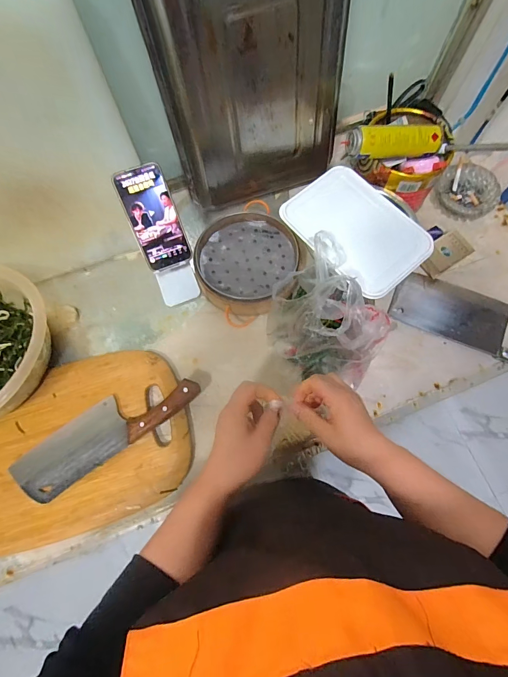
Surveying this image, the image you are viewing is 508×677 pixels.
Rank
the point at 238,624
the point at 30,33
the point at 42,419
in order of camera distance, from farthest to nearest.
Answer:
the point at 42,419 → the point at 30,33 → the point at 238,624

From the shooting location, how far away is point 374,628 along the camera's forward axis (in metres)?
0.179

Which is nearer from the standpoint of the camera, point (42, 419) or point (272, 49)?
point (272, 49)

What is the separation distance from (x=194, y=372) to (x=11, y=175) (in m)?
0.367

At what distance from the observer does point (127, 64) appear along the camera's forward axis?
475 mm

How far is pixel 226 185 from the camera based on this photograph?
565mm

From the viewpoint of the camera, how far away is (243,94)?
1.478ft

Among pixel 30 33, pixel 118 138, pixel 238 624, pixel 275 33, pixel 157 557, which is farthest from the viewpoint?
pixel 118 138

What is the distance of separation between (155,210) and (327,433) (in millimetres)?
394

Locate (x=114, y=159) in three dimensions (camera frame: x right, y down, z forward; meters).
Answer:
(-0.193, -0.248, 0.460)

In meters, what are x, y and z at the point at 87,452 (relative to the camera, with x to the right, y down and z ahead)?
(-0.240, 0.164, 0.480)

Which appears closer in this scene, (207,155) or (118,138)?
(118,138)

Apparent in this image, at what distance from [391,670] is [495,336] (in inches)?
20.91

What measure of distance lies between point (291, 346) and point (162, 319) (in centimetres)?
22.3

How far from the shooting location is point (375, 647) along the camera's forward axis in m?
0.172

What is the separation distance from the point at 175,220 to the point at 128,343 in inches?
8.45

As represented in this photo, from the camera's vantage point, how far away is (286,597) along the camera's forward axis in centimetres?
20.5

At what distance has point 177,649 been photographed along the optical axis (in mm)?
193

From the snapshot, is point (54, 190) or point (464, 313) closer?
point (54, 190)

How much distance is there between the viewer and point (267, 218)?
577 mm

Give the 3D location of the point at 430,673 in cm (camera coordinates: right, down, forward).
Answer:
(8.7, 16.4, 16.3)

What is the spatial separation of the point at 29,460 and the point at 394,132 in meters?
0.715

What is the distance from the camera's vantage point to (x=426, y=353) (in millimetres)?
546
